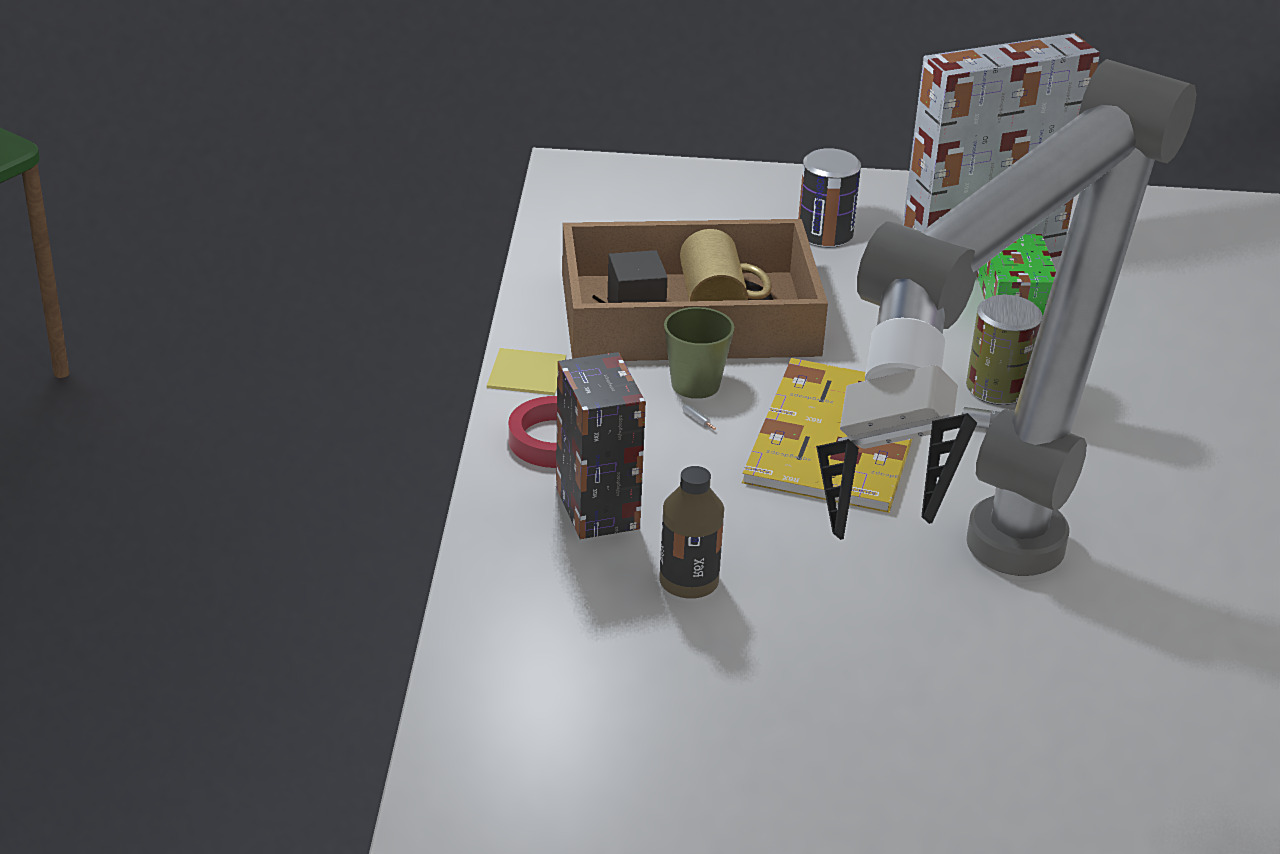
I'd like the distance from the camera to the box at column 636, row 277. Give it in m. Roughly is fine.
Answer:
2.4 metres.
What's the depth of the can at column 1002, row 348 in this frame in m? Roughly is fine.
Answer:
Roughly 2.3 metres.
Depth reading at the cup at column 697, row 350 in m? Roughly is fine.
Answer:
Around 2.3 metres.
